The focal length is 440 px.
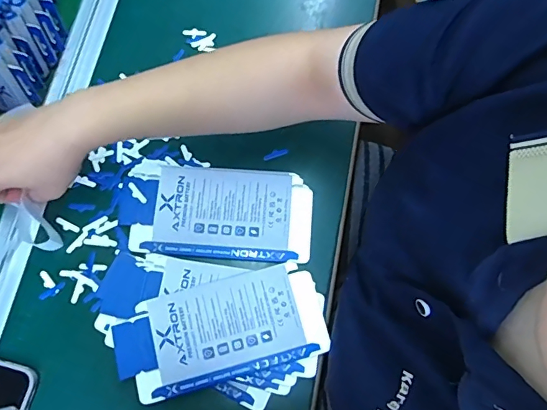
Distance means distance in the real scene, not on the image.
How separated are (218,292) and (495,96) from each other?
0.943 ft

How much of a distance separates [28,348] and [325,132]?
35.6 cm

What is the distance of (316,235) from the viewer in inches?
17.30

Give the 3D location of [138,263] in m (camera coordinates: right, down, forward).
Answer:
(-0.131, 0.056, 0.432)

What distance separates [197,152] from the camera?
18.48 inches

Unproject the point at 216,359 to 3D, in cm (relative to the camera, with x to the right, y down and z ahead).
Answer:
(-5.2, 14.0, 40.1)

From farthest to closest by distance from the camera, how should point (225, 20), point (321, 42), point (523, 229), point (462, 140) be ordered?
point (225, 20) > point (321, 42) > point (462, 140) > point (523, 229)

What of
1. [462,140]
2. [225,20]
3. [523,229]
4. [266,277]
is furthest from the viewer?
[225,20]

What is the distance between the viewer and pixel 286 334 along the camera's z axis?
408 millimetres

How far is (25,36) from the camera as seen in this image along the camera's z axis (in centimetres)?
44.5

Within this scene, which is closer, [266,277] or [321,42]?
[321,42]

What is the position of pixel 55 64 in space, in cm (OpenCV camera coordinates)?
(-24.1, -15.5, 49.4)

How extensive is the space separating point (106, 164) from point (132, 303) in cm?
14.9

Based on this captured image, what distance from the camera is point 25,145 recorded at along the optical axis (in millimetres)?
355

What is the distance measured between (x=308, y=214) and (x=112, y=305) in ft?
0.681

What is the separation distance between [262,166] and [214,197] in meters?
0.059

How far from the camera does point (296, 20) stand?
51.6 centimetres

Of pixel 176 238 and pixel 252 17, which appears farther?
pixel 252 17

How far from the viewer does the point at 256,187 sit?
0.450m

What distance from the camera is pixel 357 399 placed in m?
0.301

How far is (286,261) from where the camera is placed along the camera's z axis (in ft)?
1.410

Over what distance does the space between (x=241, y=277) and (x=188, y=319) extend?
6.2cm

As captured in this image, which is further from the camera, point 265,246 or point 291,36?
point 265,246
